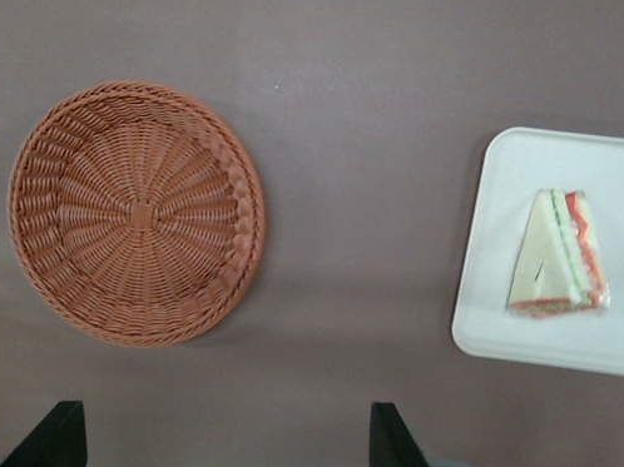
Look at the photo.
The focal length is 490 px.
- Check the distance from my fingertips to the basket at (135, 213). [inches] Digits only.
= 17.4
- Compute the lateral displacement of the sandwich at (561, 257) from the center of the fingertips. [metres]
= right: 0.310
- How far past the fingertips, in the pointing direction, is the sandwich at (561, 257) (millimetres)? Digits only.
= 324
